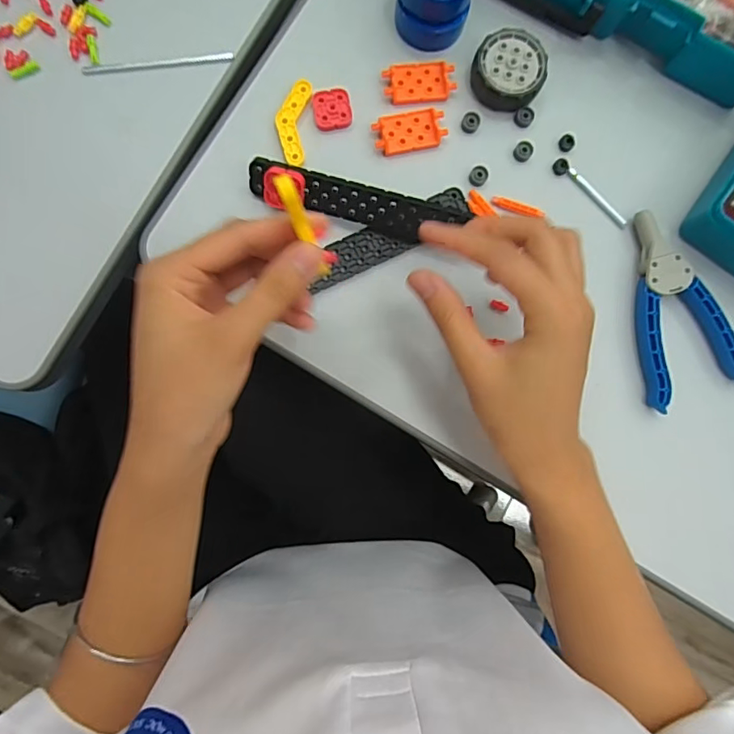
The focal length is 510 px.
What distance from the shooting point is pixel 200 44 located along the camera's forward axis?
0.353 m

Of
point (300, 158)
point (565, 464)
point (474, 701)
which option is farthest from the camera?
point (300, 158)

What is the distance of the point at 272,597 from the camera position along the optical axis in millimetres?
314

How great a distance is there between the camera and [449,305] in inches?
10.45

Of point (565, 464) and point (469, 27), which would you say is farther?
point (469, 27)

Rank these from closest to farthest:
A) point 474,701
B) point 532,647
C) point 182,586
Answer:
point 474,701 < point 532,647 < point 182,586

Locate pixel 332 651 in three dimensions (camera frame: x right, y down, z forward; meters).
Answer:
(-0.016, 0.136, 0.242)

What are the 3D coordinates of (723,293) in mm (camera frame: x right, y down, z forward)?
(257, -53, 364)

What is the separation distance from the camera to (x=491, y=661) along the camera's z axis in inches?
8.96

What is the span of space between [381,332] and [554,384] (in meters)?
0.126

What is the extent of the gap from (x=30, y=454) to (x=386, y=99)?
0.503m

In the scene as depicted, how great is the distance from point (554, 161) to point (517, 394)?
194 millimetres

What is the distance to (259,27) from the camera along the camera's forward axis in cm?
34.6

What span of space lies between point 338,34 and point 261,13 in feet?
0.179

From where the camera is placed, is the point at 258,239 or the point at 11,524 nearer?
the point at 258,239

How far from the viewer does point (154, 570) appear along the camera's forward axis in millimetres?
271

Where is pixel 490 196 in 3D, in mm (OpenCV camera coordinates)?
(85, -118, 349)

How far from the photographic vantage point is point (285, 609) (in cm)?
29.5

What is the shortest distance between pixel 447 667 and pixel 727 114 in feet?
1.344

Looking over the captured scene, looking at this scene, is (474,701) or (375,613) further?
(375,613)

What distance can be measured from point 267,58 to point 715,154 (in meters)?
0.323

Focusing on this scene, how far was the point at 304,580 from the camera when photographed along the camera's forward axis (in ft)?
1.112

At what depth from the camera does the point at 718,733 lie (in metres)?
0.277
